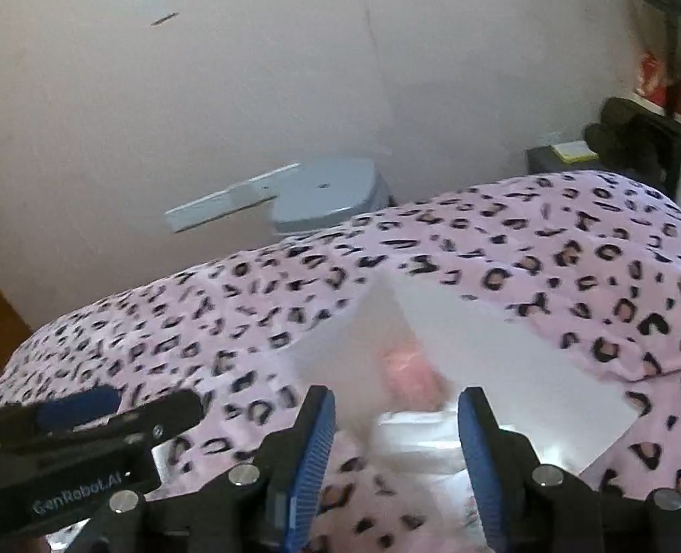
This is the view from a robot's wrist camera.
distant one of the spot at [568, 57], the spot at [560, 341]: the spot at [568, 57]
depth at the spot at [244, 288]: 63.0 centimeters
the spot at [84, 282] camera depth: 152.7 centimeters
range to the spot at [610, 503]: 6.2 centimeters
